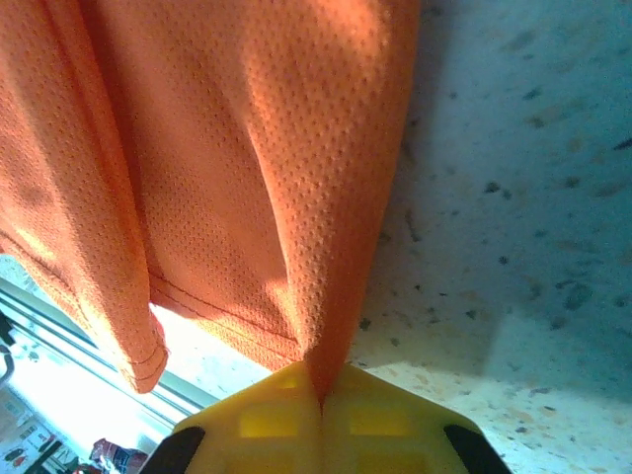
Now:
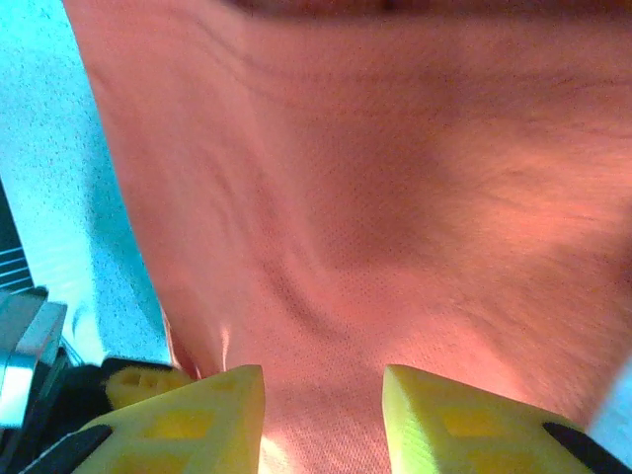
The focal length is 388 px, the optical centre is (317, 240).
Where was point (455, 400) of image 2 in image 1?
on the gripper
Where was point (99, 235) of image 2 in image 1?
out of view
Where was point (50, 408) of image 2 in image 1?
out of view
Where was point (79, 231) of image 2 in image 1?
out of view
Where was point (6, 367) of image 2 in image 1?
out of view
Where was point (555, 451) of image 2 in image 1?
on the gripper
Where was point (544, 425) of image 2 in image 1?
on the gripper
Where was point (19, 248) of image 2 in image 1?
out of view
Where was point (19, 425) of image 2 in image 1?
out of view
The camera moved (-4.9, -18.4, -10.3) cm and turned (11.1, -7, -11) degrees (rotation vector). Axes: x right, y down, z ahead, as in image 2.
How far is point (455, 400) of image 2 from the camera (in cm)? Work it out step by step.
Same point in image 1: it moves with the camera, so can't triangulate
Depth ~ 7.1 cm
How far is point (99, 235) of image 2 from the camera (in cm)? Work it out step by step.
Same point in image 1: out of view, so can't triangulate
Depth ~ 32.0 cm
